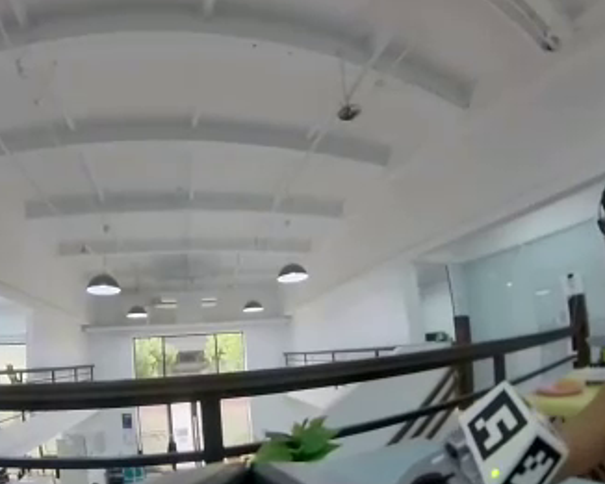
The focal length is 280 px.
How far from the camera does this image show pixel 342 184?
17.316ft

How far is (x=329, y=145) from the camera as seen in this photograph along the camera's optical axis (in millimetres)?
4209

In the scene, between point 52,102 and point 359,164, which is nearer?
point 52,102

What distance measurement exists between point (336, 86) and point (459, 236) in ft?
7.87

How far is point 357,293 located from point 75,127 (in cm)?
537.9

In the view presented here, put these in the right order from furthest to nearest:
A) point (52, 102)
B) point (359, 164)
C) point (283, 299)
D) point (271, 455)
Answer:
point (283, 299)
point (359, 164)
point (52, 102)
point (271, 455)

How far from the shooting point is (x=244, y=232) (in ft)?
19.92

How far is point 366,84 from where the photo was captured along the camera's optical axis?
3.25 metres

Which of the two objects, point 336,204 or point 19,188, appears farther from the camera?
point 336,204

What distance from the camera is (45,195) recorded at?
351.6 centimetres

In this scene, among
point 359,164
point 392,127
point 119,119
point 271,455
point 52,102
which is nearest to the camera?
point 271,455

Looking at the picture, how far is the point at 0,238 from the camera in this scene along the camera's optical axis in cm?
290.8

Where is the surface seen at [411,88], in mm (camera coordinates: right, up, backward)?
(1282, 1828, -3278)

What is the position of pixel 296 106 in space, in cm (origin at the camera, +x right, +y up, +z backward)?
(-4.1, 169.2, -355.5)

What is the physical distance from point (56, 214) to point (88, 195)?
0.65 m

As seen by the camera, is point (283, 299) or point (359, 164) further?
point (283, 299)

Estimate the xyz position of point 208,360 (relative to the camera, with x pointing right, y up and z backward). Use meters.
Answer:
(-2.076, -2.622, -5.632)

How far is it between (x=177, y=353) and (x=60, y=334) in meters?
2.72

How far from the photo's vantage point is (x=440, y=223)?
4.02 meters

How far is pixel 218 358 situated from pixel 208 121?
480.0 centimetres

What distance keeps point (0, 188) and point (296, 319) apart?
694.2cm

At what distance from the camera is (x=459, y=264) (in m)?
5.57

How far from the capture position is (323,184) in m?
5.19
